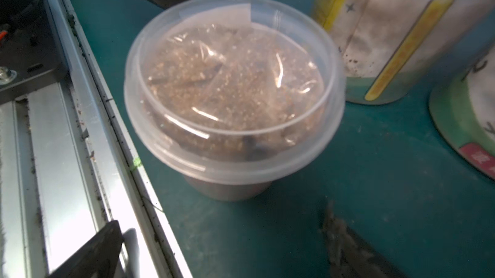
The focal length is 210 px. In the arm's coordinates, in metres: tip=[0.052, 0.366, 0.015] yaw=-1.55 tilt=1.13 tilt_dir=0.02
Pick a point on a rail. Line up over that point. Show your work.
Rail: pixel (52, 167)
Going straight down, the gripper lands at: (218, 239)
Offset right in the picture ≈ -0.101 m
Offset up in the picture ≈ 0.035 m
Picture right, in the arm's axes = (cos(yaw), sin(yaw)) = (cos(-1.55), sin(-1.55)) = (0.021, -1.000)
Picture up, in the arm's axes = (-sin(yaw), cos(yaw)) = (1.000, 0.021)
Move = offset right × picture right + offset up × picture up = -0.101 × (0.021, -1.000) + 0.035 × (1.000, 0.021) = (0.033, 0.102) m
Goal = tip + move = (0.052, 0.366) + (0.033, 0.102) = (0.085, 0.468) m
Length of the move = √(0.033² + 0.102²) = 0.107 m
Lined up before the move (within 0.02 m)? 0.107 ≥ 0.02, so no
